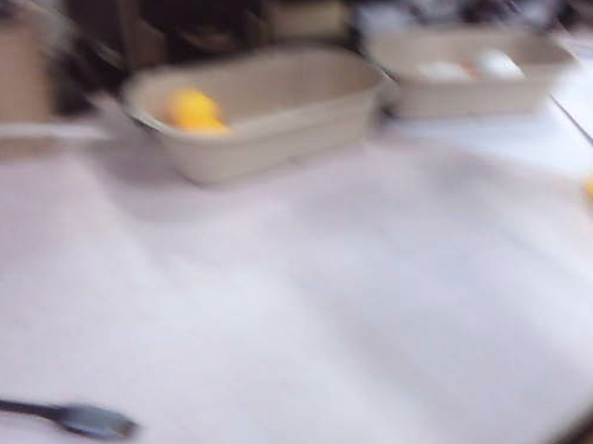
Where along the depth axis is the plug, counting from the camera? ~22 centimetres
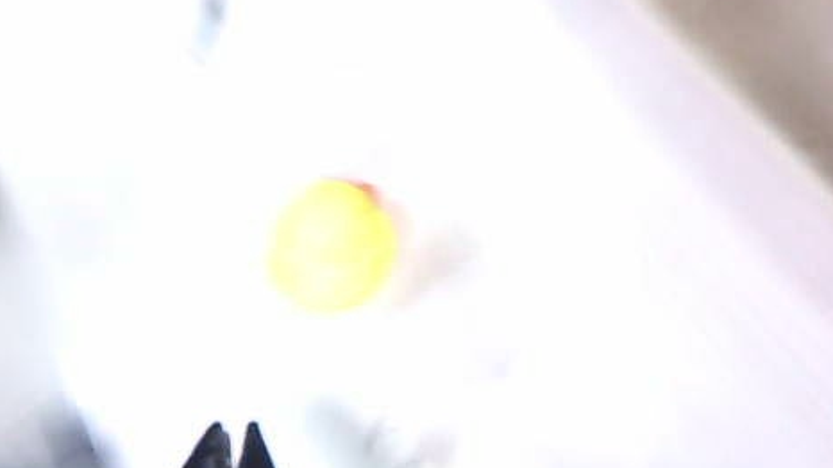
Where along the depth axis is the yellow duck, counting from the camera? ~29 centimetres
